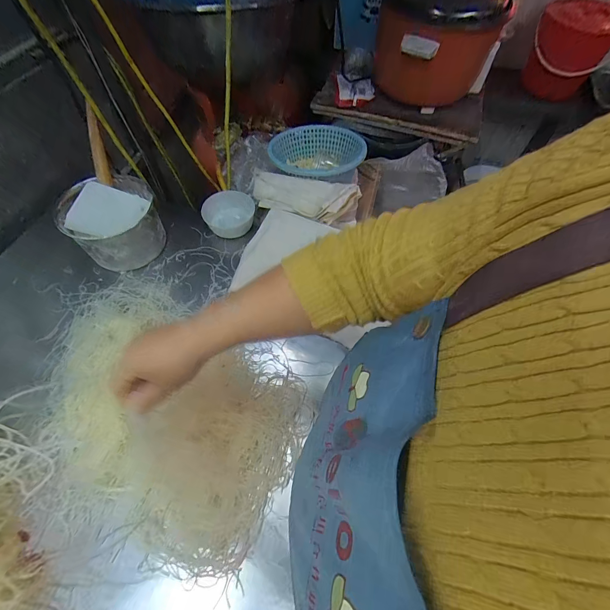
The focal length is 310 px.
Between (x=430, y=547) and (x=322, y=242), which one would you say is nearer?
(x=430, y=547)

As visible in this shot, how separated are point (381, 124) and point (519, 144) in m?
0.904

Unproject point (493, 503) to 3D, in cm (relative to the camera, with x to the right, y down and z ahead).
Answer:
(7.8, 8.2, 13.0)

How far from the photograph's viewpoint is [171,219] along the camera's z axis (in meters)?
0.756

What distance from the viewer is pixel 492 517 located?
0.129 metres

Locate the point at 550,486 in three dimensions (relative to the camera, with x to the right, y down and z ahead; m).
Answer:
(0.091, 0.067, 0.117)

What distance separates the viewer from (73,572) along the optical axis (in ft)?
1.411

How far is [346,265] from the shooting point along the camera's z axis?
11.84 inches

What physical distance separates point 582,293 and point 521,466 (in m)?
0.076

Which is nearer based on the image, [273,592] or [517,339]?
[517,339]

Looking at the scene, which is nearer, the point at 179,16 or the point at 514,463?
the point at 514,463

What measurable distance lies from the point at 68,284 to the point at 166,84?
2.269 feet

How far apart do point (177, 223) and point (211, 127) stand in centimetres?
49.1

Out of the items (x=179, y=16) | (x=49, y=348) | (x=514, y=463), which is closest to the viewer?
(x=514, y=463)

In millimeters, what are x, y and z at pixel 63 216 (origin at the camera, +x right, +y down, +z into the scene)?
(-457, -168, 594)

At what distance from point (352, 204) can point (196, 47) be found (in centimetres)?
58.6

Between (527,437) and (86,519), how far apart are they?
23.03 inches

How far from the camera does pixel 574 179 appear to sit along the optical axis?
0.148 m

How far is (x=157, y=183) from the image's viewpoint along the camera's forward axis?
107.5cm

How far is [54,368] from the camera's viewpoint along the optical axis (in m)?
0.546

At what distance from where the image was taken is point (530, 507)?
0.119 m

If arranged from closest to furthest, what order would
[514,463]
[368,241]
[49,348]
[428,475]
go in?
[514,463], [428,475], [368,241], [49,348]

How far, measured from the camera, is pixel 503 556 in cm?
12.1
